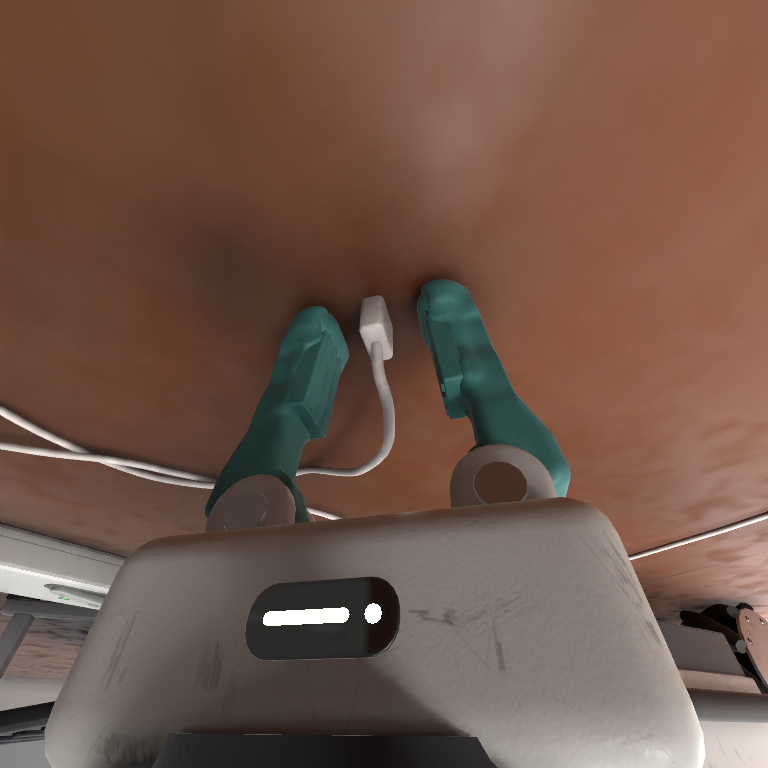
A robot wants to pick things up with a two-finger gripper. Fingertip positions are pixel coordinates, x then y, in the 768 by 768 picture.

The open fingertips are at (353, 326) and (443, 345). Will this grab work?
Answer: No

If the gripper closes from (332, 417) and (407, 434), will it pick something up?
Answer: Yes

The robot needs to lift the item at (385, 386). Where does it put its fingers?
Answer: [[338, 421], [398, 434]]

